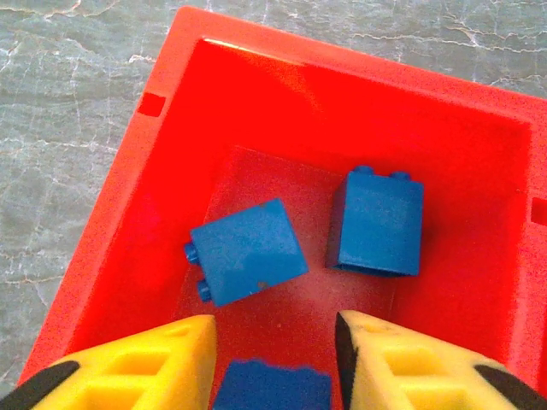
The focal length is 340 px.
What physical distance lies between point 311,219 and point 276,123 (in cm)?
5.3

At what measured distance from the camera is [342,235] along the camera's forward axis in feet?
0.431

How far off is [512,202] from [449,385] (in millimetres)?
62

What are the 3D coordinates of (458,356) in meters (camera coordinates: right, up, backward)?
(0.037, -0.030, -0.065)

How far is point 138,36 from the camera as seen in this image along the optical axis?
19.1 cm

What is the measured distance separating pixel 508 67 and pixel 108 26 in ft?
0.755

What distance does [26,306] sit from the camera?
0.516 ft

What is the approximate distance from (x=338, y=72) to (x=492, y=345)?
0.279 ft

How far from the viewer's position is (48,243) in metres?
0.164

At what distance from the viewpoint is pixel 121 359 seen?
0.233 ft

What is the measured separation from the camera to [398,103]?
10.4cm

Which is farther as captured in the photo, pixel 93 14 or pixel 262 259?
pixel 93 14

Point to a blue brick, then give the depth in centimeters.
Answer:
[269,387], 8.5 centimeters

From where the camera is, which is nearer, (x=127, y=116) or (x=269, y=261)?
(x=269, y=261)

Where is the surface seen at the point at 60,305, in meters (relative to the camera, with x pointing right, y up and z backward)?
(-0.052, -0.025, -0.083)

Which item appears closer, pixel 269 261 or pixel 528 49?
pixel 269 261

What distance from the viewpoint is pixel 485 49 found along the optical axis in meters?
0.192

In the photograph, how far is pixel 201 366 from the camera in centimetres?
8.1
